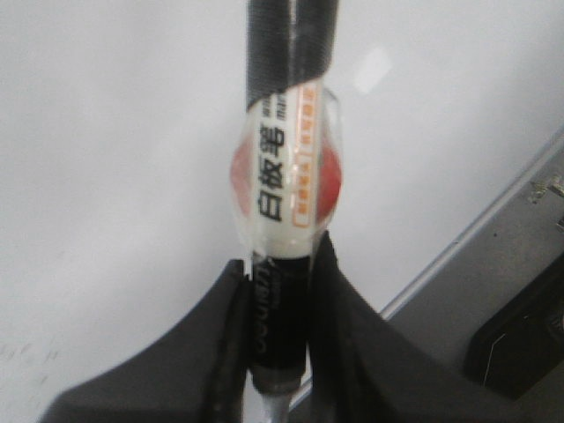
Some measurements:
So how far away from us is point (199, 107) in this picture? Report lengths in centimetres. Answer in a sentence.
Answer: Point (199, 107) is at a depth of 22.8 cm.
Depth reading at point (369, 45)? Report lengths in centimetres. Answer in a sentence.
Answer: From where the picture was taken, point (369, 45) is about 24.7 cm away.
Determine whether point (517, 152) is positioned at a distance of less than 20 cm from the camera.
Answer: No
